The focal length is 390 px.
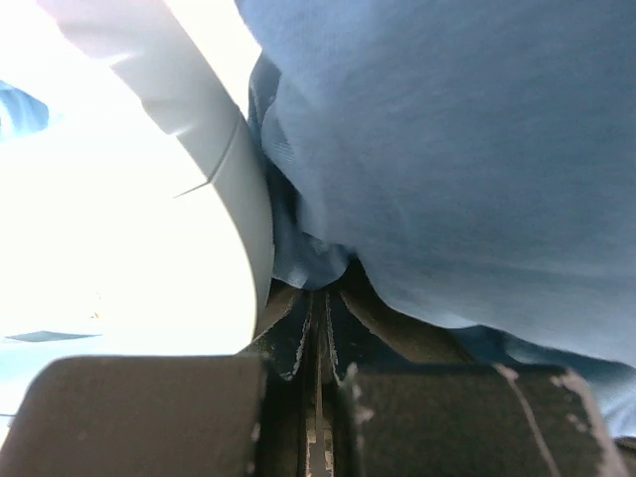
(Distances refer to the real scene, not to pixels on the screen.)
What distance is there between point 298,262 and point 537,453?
0.10 meters

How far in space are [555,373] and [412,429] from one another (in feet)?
0.05

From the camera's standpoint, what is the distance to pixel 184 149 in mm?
88

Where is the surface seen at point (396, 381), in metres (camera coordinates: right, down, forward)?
(0.006, 0.012, 0.033)

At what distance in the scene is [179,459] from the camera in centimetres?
2.9

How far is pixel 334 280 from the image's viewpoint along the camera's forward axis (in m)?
0.13

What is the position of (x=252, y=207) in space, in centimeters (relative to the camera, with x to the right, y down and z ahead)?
(-2.0, -0.9, 11.2)

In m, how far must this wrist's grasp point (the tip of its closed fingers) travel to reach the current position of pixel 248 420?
0.12

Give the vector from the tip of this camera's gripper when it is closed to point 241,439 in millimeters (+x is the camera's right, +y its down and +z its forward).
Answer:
(-5, -3, -119)

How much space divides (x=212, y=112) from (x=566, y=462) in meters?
0.09

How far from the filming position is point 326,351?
83 millimetres

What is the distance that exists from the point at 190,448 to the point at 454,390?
0.071 feet

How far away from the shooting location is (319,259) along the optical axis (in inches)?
5.02

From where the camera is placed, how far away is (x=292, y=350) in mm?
83

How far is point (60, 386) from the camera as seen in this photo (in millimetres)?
33

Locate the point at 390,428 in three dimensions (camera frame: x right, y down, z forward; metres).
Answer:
(0.005, 0.015, 0.031)

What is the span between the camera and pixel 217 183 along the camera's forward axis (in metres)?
0.10

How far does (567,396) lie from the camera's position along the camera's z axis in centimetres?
3.2

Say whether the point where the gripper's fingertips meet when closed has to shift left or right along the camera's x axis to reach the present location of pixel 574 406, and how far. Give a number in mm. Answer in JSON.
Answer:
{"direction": "right", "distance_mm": 22}

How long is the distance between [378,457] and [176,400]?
0.02 m
